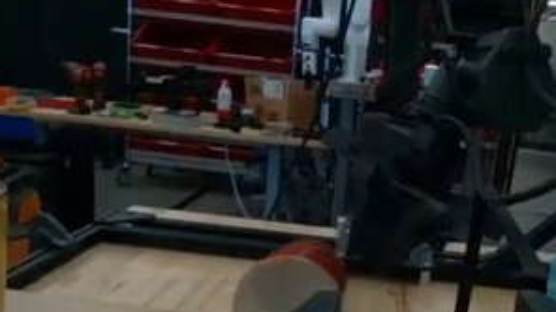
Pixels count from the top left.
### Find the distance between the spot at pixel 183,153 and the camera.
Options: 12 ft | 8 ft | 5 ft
12 ft

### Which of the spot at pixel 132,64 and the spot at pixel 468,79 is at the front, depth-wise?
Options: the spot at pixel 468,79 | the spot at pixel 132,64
the spot at pixel 468,79

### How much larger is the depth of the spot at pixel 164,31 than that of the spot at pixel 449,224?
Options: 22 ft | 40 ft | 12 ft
12 ft

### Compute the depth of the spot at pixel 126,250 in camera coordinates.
3 ft

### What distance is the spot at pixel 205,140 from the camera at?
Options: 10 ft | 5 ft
10 ft

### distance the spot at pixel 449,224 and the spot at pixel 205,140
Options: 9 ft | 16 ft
9 ft

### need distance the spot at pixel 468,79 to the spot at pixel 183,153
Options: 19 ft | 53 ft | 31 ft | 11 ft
11 ft

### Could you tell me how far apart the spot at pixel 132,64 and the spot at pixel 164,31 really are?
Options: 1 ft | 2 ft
1 ft

